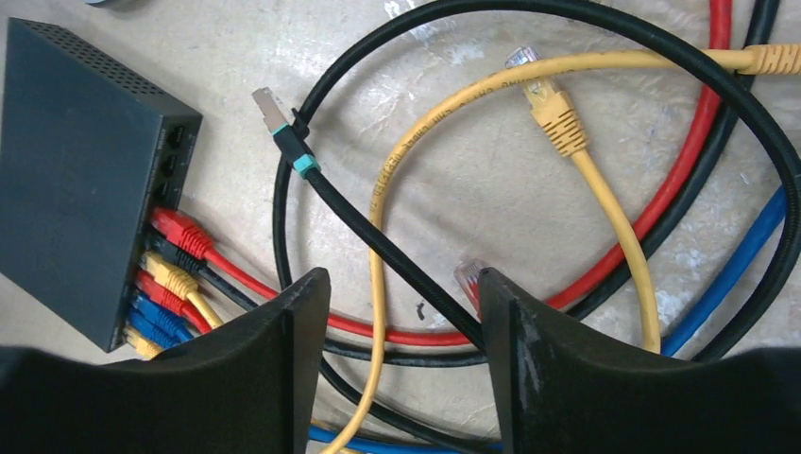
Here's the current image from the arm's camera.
**How much approach distance remains between the fingertips and the yellow plug at (171, 276)? In centimeters, please.**
about 5.3 centimeters

**left/right distance from the fingertips to the yellow plug at (171, 276)
In centimeters, please.**
12.7 centimeters left

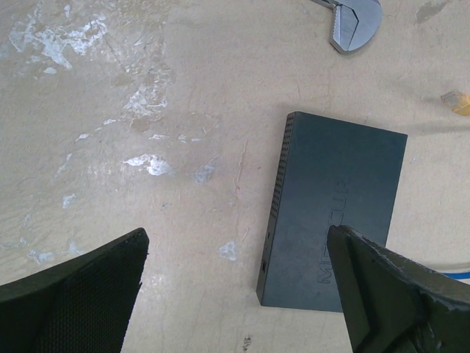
**How much approach distance remains between the fingertips and the yellow plug at (455, 99)? In centimeters, please.**
about 17.2 centimeters

**left/right distance from the fingertips to the yellow plug at (455, 99)
In centimeters, please.**
19.4 centimeters right

